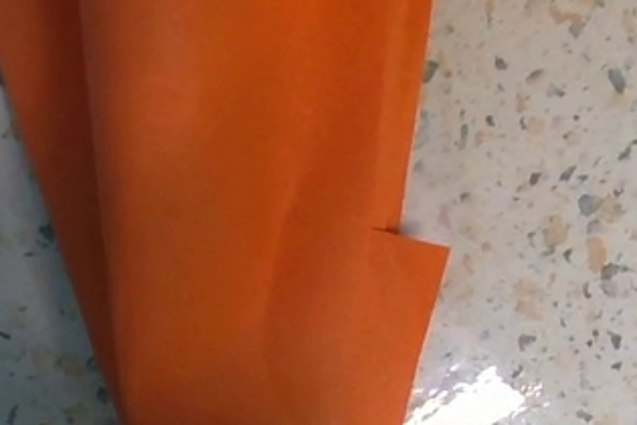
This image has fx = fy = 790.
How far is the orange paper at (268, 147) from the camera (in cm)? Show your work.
Physical span ≈ 4.3 cm
Opposite edges: (53, 216), (415, 101)
Apparent span = sqrt((415 - 53)^2 + (216 - 101)^2) = 380 px
Distance = focal length * physical span / apparent span = 790 * 4.3 / 380 = 8.9 cm
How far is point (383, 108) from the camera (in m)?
0.090
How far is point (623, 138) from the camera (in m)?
0.101
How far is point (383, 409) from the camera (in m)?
0.096
